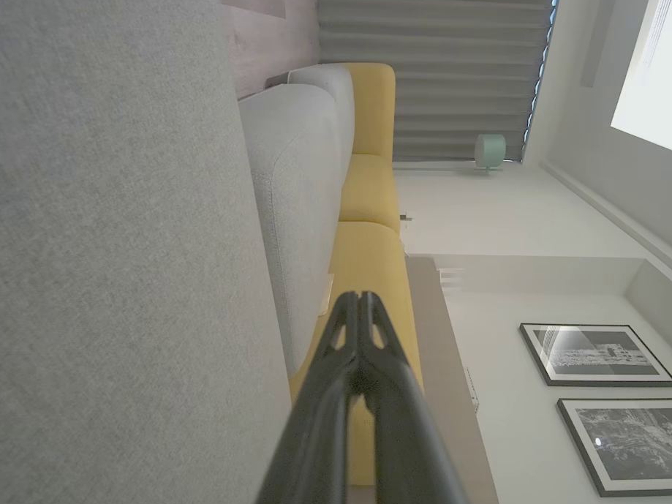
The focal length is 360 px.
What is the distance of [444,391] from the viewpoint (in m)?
1.234

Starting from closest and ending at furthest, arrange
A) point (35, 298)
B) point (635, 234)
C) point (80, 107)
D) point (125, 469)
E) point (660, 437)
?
1. point (35, 298)
2. point (80, 107)
3. point (125, 469)
4. point (660, 437)
5. point (635, 234)

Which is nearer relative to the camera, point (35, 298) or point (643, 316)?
point (35, 298)

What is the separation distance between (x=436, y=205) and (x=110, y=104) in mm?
2704

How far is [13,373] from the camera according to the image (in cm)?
12.9

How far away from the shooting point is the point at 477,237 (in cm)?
226.4

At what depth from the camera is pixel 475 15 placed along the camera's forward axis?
3102 mm

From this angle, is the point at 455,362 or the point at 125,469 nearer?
the point at 125,469

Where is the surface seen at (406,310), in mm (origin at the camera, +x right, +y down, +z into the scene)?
(252, 207, 1246)

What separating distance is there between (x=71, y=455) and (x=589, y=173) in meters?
3.646

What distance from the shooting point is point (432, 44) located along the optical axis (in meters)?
3.254

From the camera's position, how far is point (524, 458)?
1.246 meters

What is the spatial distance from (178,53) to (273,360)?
0.348 m

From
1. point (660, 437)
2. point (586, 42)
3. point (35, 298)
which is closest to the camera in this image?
point (35, 298)

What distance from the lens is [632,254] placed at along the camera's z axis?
201.2 centimetres

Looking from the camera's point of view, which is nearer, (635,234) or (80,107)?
(80,107)

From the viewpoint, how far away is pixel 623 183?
2499 millimetres

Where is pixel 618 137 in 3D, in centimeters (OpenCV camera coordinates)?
(215.1, -88.0, 257.9)

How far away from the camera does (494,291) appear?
2.165 metres

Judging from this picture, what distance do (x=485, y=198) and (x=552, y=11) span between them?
181.3 cm

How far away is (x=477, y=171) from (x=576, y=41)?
4.505 feet

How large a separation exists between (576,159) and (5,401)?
151.05 inches

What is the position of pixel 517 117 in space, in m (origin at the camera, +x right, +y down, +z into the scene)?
(1.793, -1.335, 3.470)
